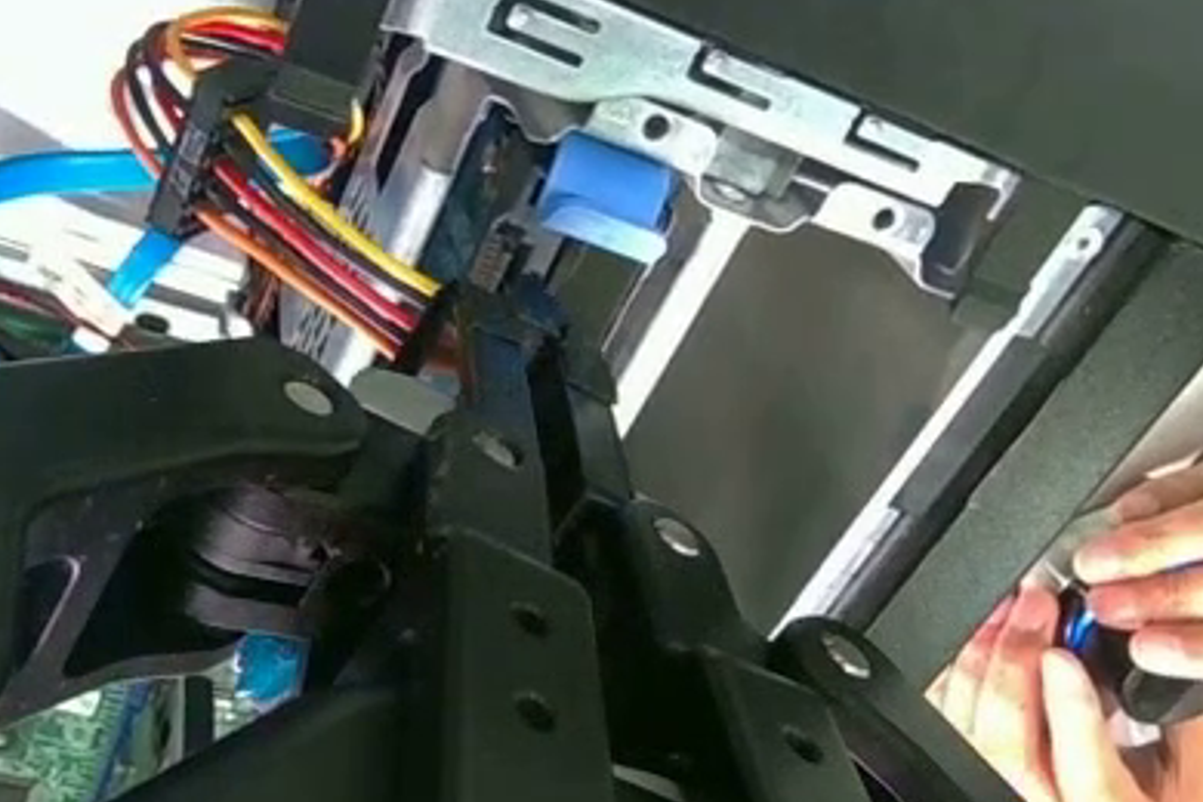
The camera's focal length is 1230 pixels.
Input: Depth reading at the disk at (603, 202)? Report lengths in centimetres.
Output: 15.8 centimeters.
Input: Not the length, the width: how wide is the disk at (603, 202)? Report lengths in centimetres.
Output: 1.7 centimeters.
